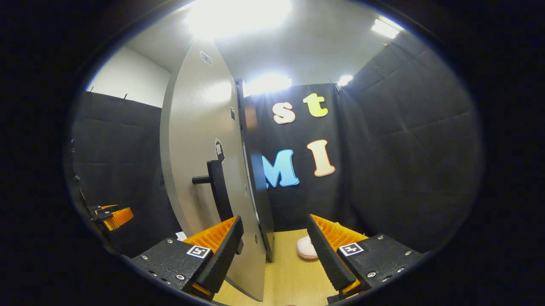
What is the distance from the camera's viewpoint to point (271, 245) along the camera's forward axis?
446 millimetres

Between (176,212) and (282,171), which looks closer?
(176,212)

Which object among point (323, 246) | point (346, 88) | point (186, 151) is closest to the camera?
point (323, 246)

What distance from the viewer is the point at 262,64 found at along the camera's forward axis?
38.86 inches

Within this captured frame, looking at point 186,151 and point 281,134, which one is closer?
point 186,151

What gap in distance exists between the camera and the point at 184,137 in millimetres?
140

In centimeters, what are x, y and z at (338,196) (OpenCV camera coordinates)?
(47.7, 33.7, 86.0)

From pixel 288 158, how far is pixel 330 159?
1.019 feet

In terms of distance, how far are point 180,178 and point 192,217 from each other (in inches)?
2.11

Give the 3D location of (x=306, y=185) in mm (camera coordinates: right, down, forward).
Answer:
(232, 229, 891)

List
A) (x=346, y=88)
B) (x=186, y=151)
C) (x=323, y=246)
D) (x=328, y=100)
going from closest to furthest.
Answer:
(x=323, y=246) < (x=186, y=151) < (x=346, y=88) < (x=328, y=100)

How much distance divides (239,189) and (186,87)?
0.287m

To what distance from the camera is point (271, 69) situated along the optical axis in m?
1.057

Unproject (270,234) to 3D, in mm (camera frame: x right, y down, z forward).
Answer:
(-13, 393, 503)

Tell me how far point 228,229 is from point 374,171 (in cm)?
87.6

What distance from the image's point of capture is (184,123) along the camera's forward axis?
0.460 ft

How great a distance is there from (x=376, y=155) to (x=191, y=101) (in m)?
0.911

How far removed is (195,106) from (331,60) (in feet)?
4.420

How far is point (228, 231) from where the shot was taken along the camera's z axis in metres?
0.106

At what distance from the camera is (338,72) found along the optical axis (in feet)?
3.298

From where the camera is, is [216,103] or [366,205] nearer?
[216,103]

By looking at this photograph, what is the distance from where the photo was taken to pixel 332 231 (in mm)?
97

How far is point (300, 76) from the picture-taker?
113.0 cm
